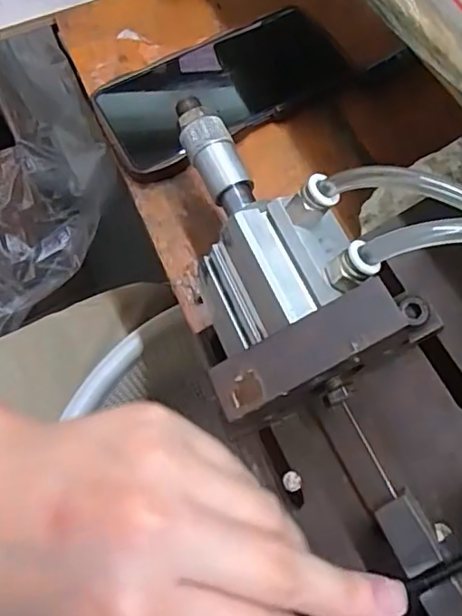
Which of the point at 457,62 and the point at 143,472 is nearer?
the point at 143,472

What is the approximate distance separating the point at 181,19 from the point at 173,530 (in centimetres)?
34.2

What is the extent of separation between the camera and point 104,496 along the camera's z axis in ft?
0.58

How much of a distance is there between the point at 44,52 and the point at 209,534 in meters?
0.74

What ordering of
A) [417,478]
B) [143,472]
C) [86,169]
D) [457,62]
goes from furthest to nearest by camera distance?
[86,169], [417,478], [457,62], [143,472]

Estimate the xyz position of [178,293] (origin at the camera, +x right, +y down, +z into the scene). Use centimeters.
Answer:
(-2.9, -1.2, 31.9)

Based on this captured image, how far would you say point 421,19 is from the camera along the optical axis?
0.21 metres

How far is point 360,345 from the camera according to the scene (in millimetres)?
197

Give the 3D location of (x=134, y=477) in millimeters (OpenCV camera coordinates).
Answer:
(-28, 46, 178)

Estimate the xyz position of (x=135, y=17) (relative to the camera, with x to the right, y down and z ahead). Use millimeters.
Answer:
(-72, -219, 385)

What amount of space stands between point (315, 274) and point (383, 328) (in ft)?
0.12

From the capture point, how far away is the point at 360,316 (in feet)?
0.65

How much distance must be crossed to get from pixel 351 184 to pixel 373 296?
43mm

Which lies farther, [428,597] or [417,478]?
[417,478]

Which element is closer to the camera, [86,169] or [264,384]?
[264,384]

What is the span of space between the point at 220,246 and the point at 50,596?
0.437 feet

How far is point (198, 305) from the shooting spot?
0.32m

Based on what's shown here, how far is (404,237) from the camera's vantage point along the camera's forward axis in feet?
0.66

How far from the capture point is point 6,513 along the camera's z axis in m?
0.19

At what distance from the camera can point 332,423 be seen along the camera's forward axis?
0.860ft

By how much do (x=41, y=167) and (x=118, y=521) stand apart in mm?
590

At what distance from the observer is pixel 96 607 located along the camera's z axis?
16.4cm

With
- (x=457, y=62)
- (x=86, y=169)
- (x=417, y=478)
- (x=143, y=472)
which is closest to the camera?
(x=143, y=472)
